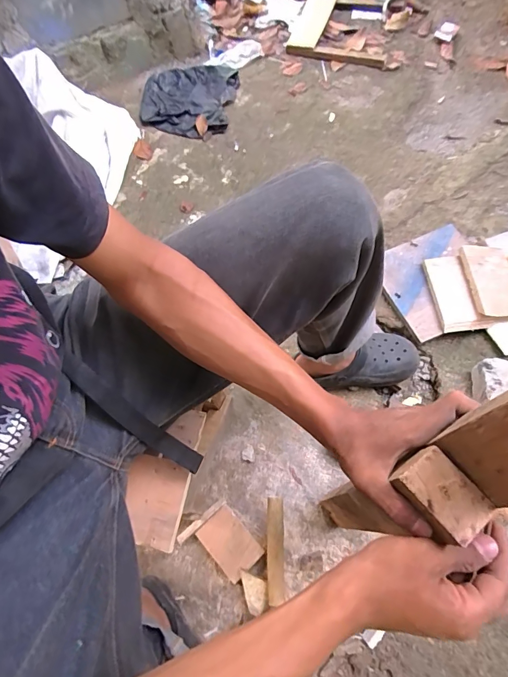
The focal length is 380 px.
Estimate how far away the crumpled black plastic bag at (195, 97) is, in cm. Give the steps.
Endpoints: (140, 101), (234, 101)
Physical size ≈ 31.4 cm
Apparent size = 234 − 140 = 94 px
Distance = focal length × physical size / apparent size = 380 × 31.4 / 94 = 126.9 cm
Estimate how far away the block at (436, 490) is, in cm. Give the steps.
Endpoints: (405, 460), (477, 535)
Physical size ≈ 7.7 cm
Apparent size = √((477 − 405)² + (535 − 460)²) = 104 px
Distance = focal length × physical size / apparent size = 380 × 7.7 / 104 = 28.1 cm
